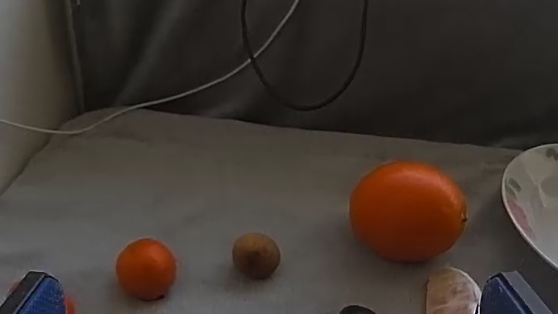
Q1. Jaw opening for the large orange located at (x=406, y=208)? Give it in millimeters. Answer in a sentence.
A1. The real-world width of the large orange located at (x=406, y=208) is close to 74 millimeters.

Q2. distance from camera to the large orange located at (x=406, y=208)? Give it in millimeters. Answer in a sentence.
A2. Looking through the camera, the large orange located at (x=406, y=208) is about 290 millimeters away.

